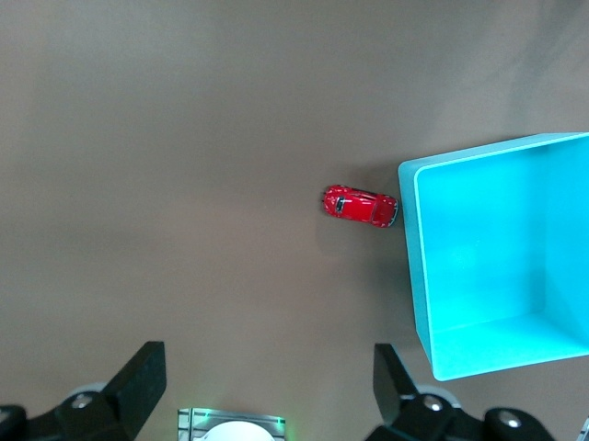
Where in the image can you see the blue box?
(410, 276)

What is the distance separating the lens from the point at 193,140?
502mm

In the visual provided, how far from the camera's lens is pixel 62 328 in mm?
590

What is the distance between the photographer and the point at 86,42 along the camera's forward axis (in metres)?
0.461

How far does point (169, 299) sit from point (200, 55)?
1.220ft

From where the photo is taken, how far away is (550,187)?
532 mm

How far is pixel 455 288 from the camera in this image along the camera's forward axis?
1.911 feet

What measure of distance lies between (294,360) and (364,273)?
0.202 m

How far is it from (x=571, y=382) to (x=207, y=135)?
0.772 m

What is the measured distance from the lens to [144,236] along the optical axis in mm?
544

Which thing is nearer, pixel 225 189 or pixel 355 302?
pixel 225 189

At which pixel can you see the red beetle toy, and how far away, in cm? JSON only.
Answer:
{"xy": [361, 207], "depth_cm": 50.7}

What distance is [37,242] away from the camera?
0.543m

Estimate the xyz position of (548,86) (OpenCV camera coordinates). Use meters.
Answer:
(0.352, -0.189, 0.492)

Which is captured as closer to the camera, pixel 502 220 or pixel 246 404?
pixel 502 220

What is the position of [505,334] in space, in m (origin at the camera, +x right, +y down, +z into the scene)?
(0.335, 0.182, 0.566)

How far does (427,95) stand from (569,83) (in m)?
0.199

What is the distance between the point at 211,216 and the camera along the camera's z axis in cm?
53.7

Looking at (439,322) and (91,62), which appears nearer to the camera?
(91,62)
